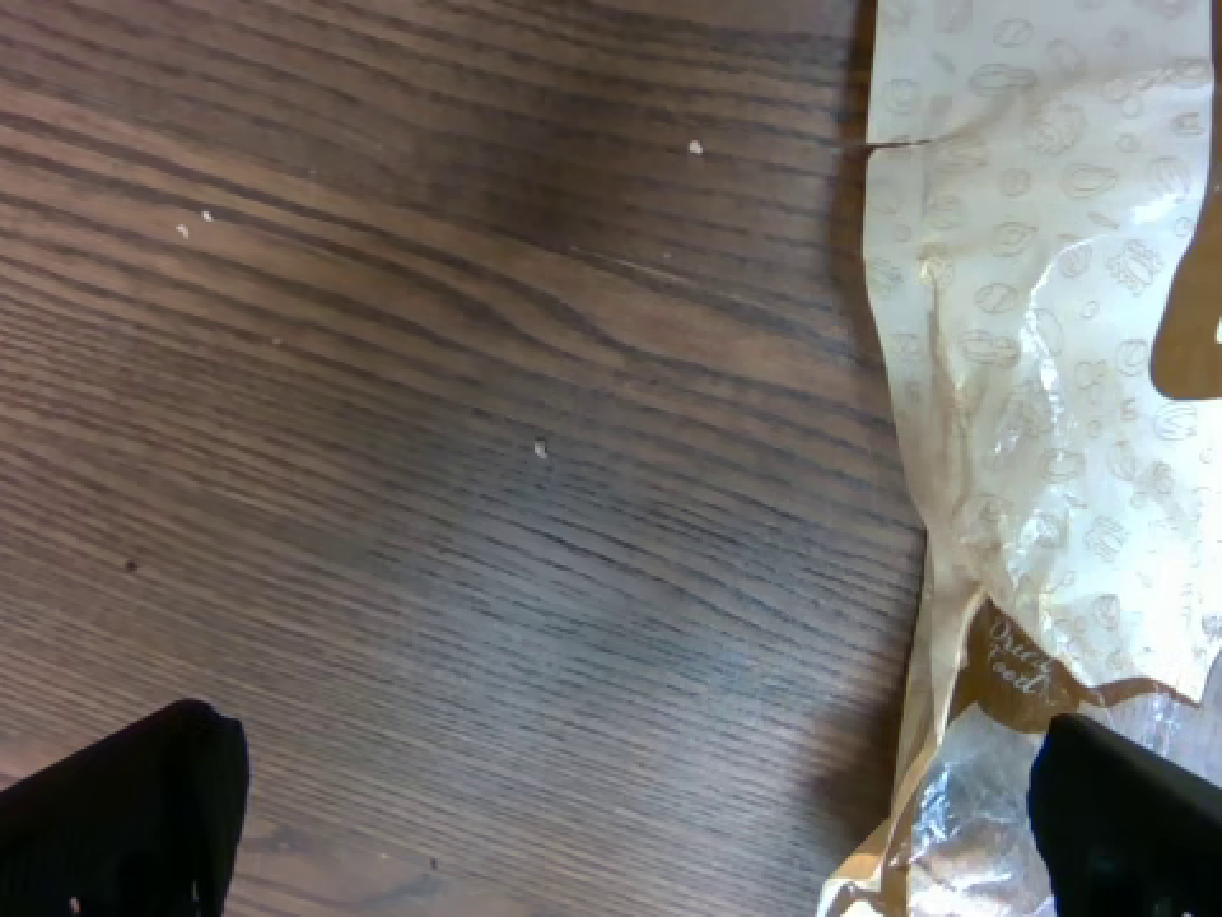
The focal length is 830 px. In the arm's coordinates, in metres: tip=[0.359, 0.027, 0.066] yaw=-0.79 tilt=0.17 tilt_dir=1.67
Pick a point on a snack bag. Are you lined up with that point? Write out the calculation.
Snack bag: pixel (1154, 215)
Spot straight below the gripper: (675, 506)
Error right in the picture: about 0.066 m
Error up in the picture: about 0.058 m
Picture right, in the arm's axes = (cos(yaw), sin(yaw)) = (cos(-0.79), sin(-0.79)) = (0.704, -0.710)
Picture up, in the arm's axes = (-sin(yaw), cos(yaw)) = (0.710, 0.704)
Move = error right * picture right + error up * picture up = 0.066 * (0.704, -0.710) + 0.058 * (0.710, 0.704) = (0.088, -0.006) m
Goal = tip + move = (0.359, 0.027) + (0.088, -0.006) = (0.447, 0.021) m
Length of the move = sqrt(0.088^2 + (-0.006)^2) = 0.088 m
Lined up (within 0.02 m)? 0.088 >= 0.02, so no
